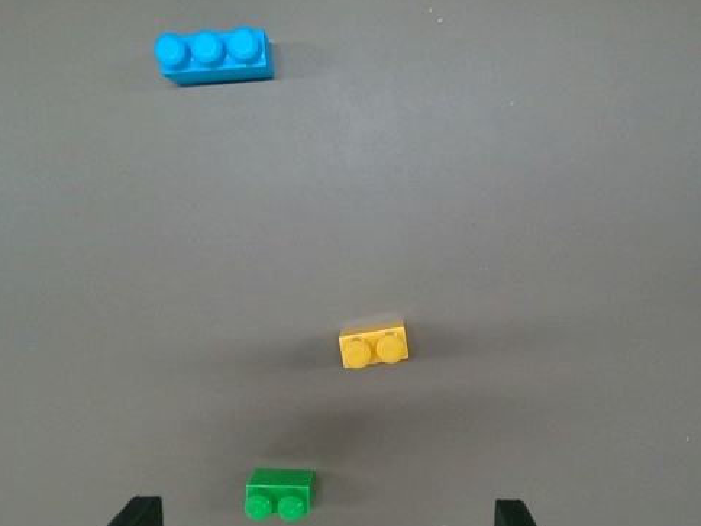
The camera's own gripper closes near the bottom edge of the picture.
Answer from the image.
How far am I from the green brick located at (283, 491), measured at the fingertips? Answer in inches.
16.1 inches
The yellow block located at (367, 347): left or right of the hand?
Right
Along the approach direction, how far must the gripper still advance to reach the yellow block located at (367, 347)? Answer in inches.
13.8 inches
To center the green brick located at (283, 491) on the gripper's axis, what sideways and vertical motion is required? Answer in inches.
Left 2.8 inches, down 6.3 inches
